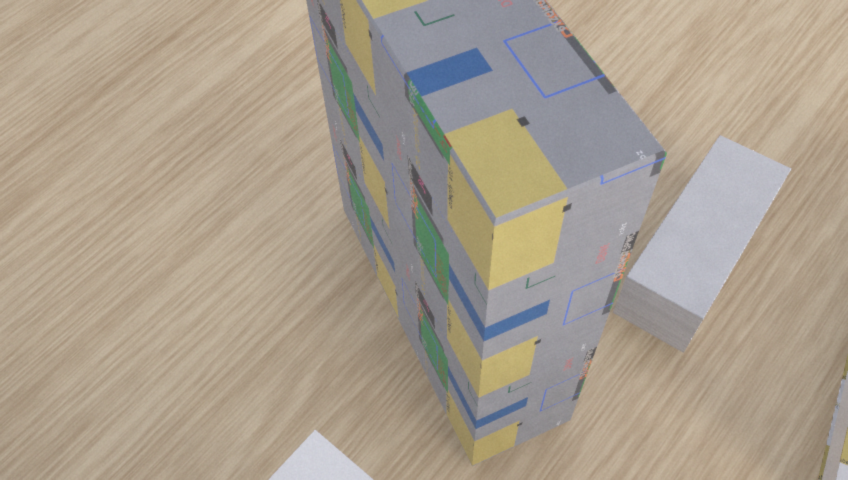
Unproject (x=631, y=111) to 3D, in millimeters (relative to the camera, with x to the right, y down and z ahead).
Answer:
(58, -36, 235)

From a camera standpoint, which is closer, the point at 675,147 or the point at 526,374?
the point at 526,374

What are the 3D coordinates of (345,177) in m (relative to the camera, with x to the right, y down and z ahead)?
(-0.039, -0.031, 0.420)

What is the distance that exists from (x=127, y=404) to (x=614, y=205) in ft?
0.916

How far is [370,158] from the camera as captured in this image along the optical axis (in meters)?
0.340

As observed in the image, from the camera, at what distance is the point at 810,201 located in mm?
467

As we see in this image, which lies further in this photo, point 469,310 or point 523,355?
point 523,355

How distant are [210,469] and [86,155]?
0.212 metres

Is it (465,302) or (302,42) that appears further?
(302,42)

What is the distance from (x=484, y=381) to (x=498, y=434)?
2.78 inches

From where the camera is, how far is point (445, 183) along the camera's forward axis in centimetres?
24.7

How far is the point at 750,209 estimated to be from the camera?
42.0 cm

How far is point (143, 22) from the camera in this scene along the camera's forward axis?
55.4 cm

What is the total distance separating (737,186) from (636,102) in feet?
0.339

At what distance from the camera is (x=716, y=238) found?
41.1 centimetres

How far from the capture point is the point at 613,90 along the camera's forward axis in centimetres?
23.9

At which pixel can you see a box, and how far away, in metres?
(486, 195), 0.220 metres

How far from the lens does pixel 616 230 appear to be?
0.830 feet
